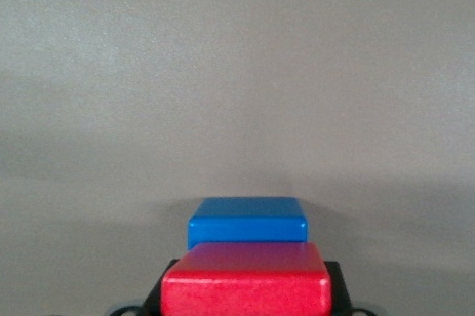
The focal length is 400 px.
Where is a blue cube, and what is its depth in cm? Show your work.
Location: (247, 222)
Endpoints: (187, 224), (305, 217)
Size in pixels = √((305 − 187)² + (224 − 217)²) = 118 px
Actual size ≈ 5.0 cm
Depth = focal length × actual size ÷ size in pixels = 400 × 5.0 ÷ 118 = 16.9 cm
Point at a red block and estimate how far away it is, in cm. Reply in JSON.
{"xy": [245, 306], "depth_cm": 11.9}
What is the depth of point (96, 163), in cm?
20.7
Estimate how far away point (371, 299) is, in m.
0.217
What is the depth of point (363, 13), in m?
0.208
